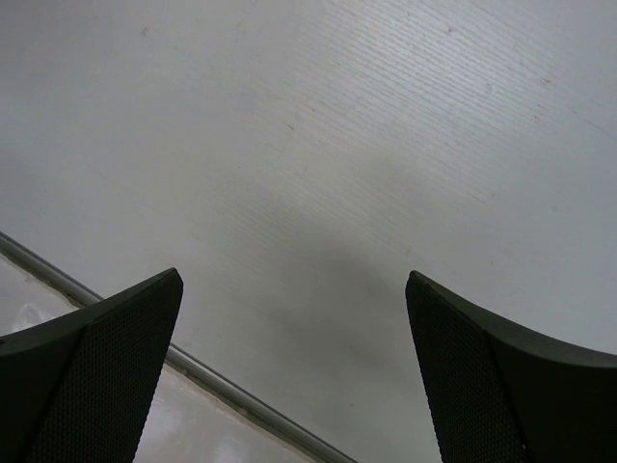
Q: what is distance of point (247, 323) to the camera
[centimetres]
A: 28.7 cm.
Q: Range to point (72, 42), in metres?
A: 0.269 m.
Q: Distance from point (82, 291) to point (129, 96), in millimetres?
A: 162 mm.
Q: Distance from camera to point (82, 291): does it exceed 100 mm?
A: Yes.
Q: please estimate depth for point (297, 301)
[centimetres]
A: 27.6 cm.
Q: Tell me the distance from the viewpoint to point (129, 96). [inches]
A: 10.6 in.
